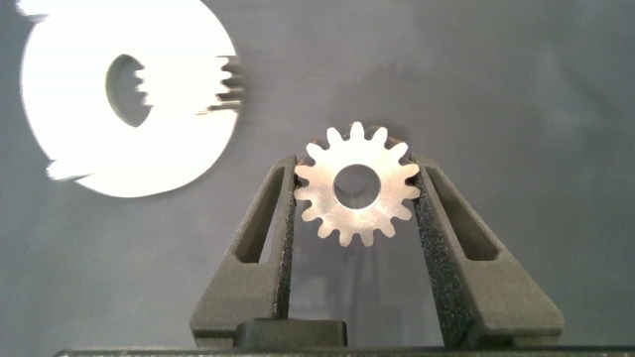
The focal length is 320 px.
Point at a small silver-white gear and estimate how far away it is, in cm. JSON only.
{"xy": [353, 152], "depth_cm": 10.4}
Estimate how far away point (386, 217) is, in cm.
11.1
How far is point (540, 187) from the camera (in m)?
0.194
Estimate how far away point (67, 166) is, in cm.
22.3
